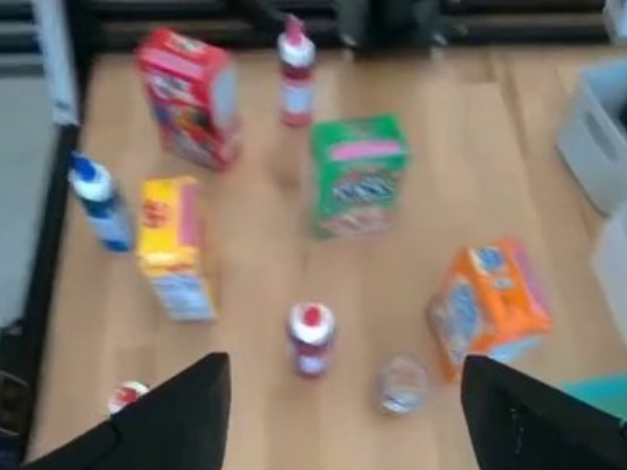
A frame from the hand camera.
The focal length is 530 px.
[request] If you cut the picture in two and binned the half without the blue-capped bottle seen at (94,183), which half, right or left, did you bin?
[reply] right
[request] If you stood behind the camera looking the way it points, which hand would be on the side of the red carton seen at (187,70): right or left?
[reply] left
